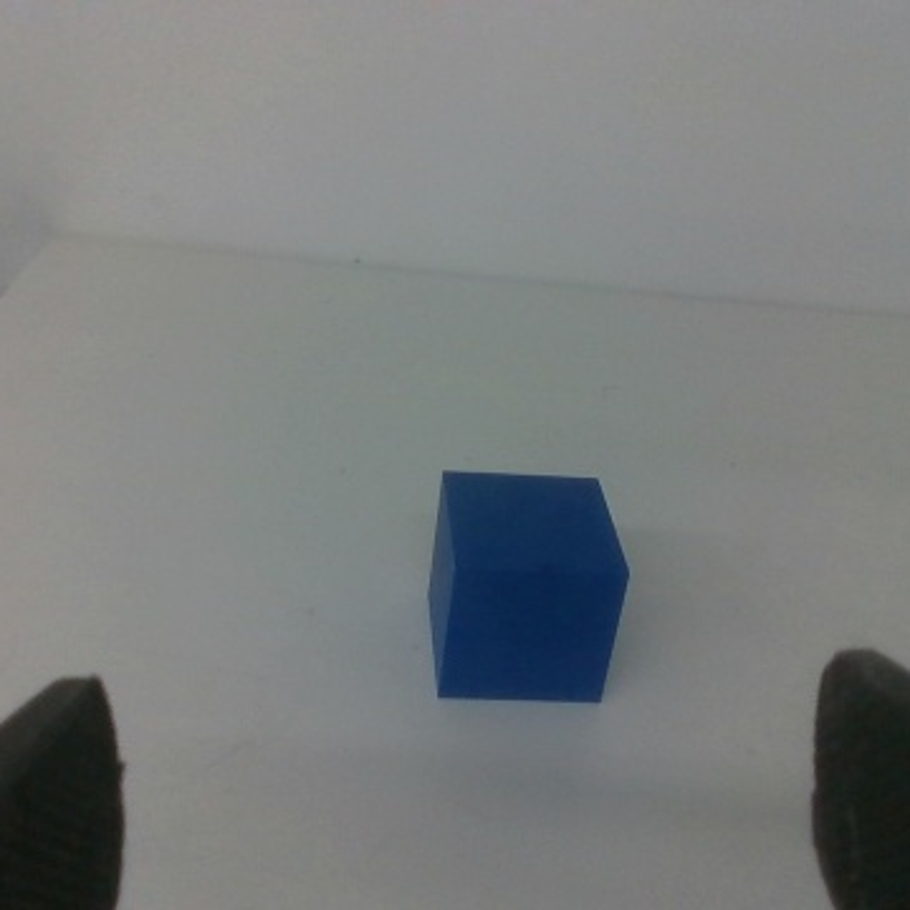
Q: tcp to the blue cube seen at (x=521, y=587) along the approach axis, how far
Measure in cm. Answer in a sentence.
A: Counting only the direction the gripper points, the blue cube seen at (x=521, y=587) is ahead of the jaw tips by 18.2 cm.
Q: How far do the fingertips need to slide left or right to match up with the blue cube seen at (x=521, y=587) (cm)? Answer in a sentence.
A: The lateral shift required before the jaws line up with the blue cube seen at (x=521, y=587) is 1.9 cm to the right.
